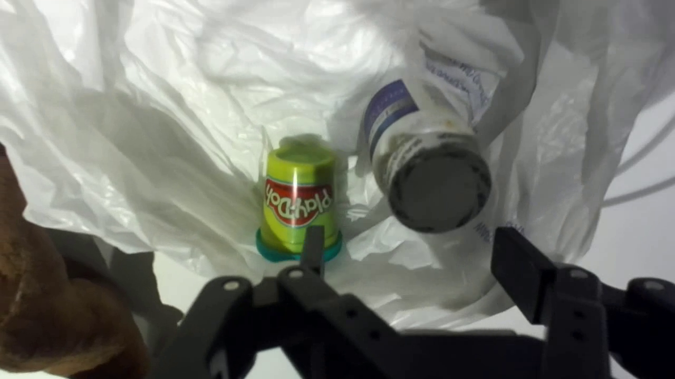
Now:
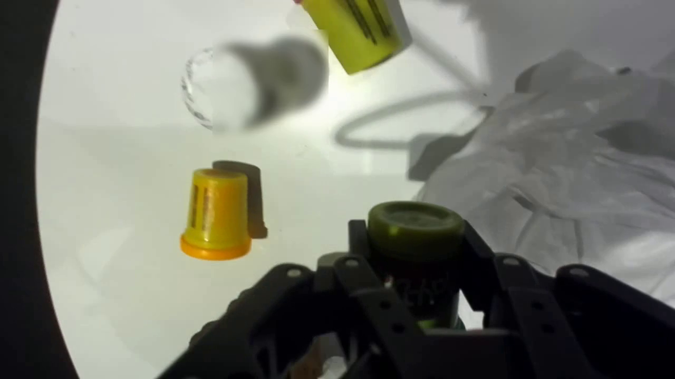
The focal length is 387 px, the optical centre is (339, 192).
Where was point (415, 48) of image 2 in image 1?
out of view
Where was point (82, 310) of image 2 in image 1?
out of view
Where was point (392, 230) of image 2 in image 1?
moved
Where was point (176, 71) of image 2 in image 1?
out of view
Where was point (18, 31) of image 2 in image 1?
out of view
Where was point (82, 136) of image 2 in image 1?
out of view
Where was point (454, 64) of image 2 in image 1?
out of view
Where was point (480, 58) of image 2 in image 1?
out of view
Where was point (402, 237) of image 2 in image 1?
moved
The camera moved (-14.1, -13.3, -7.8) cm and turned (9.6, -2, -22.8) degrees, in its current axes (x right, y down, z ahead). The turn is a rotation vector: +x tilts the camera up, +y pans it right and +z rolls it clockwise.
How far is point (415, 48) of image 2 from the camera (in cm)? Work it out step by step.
Match in image 1: out of view, so can't triangulate
Depth ≈ 24.3 cm
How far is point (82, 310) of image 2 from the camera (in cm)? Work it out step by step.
Match in image 1: out of view, so can't triangulate
Depth ≈ 37.0 cm
